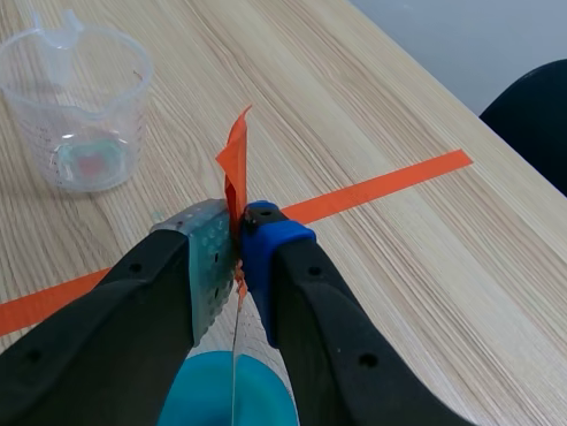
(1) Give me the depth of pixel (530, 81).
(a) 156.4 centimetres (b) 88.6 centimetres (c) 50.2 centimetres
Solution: c
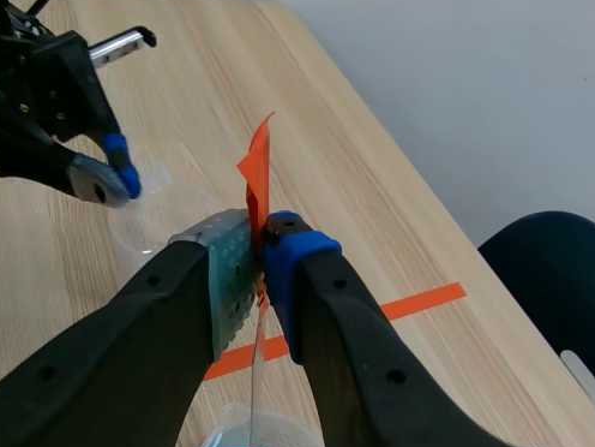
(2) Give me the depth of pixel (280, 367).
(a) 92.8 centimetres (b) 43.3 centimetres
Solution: b
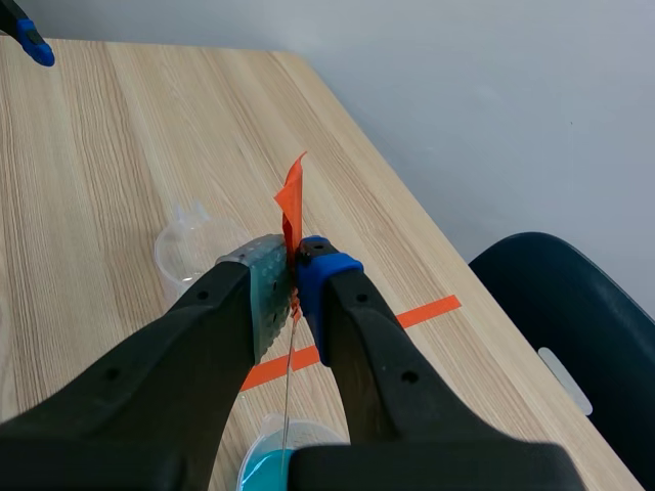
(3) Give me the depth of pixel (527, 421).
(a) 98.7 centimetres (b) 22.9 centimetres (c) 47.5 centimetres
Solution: c
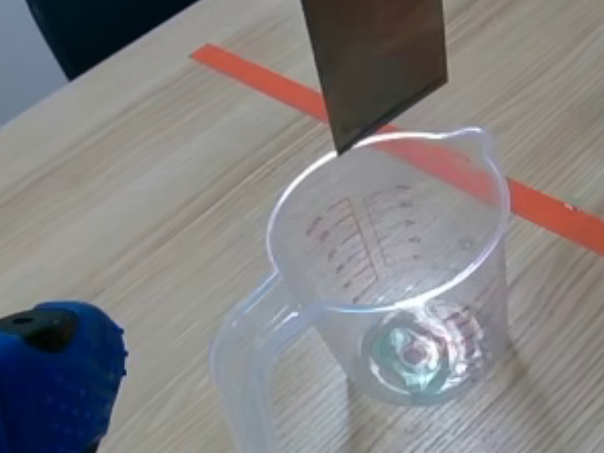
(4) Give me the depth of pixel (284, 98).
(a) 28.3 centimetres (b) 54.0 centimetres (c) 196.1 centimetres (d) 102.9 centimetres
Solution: b
